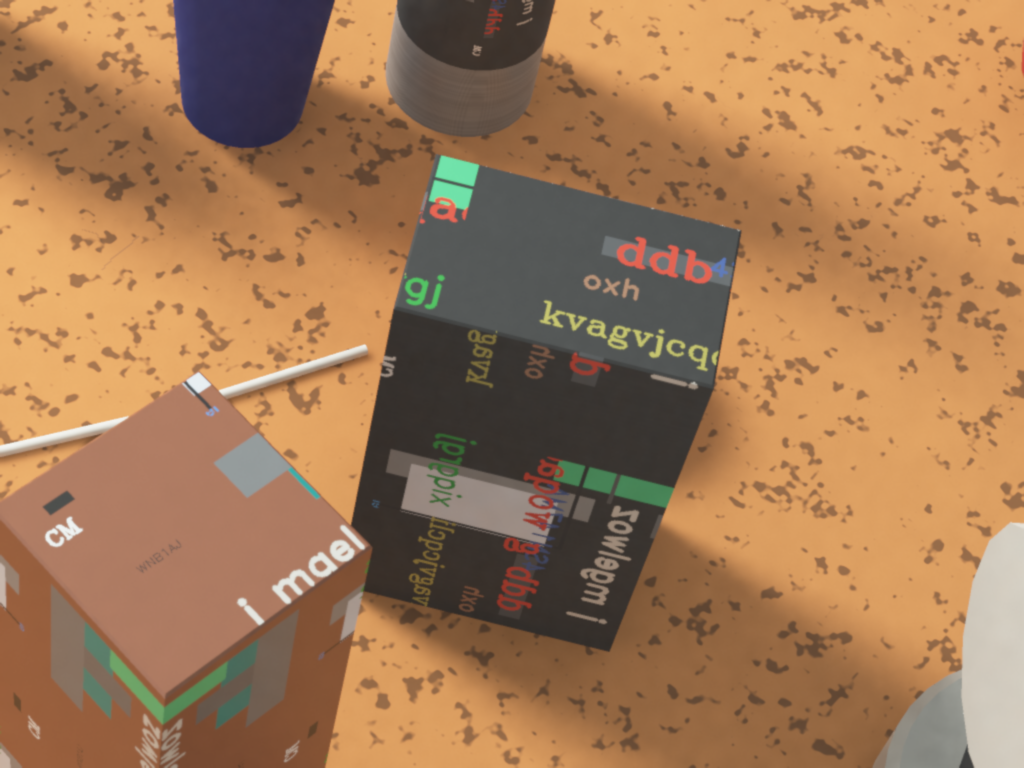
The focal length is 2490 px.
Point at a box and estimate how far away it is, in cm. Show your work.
Pixel: (537, 399)
Edge pixels: (382, 368), (691, 445)
Apparent size = sqrt((691 - 382)^2 + (445 - 368)^2) = 318 px
True size ≈ 9.6 cm
Distance from the camera = focal length * true size / apparent size = 2490 * 9.6 / 318 = 75.2 cm
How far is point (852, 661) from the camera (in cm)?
88.0
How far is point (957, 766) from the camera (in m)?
0.823
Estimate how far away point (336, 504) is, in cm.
88.3
